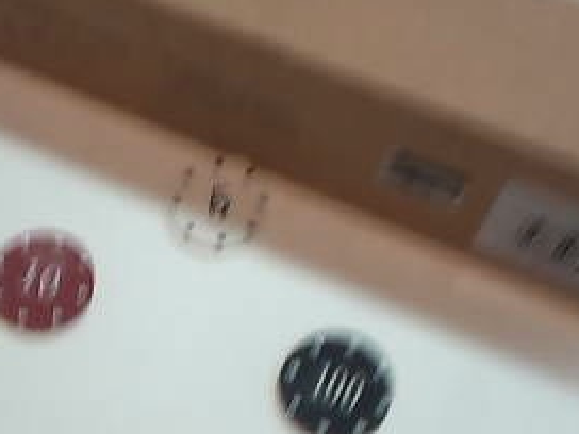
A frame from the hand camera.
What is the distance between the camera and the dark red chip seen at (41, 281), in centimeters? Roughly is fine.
Approx. 34 cm
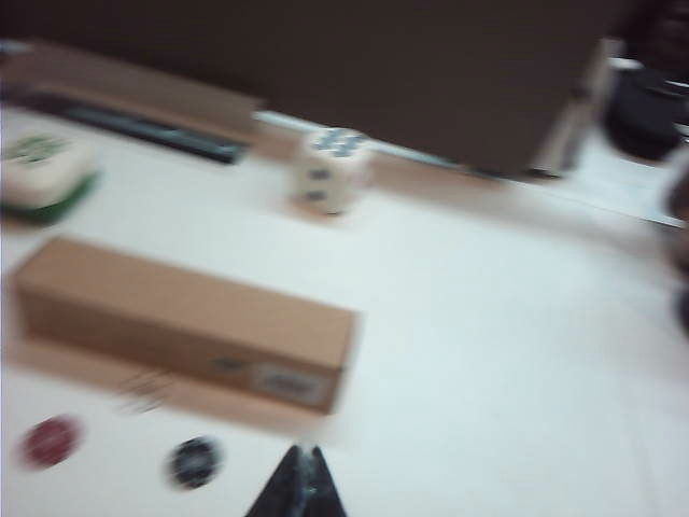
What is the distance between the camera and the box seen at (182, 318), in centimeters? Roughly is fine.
Approx. 40 cm
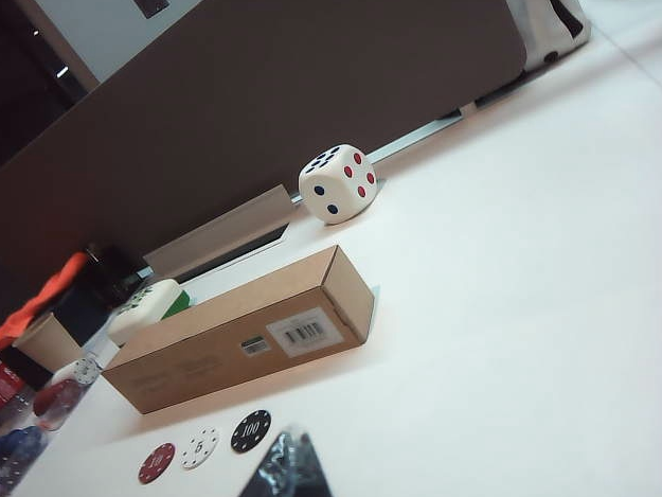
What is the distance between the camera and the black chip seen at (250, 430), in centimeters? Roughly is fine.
Approx. 40 cm
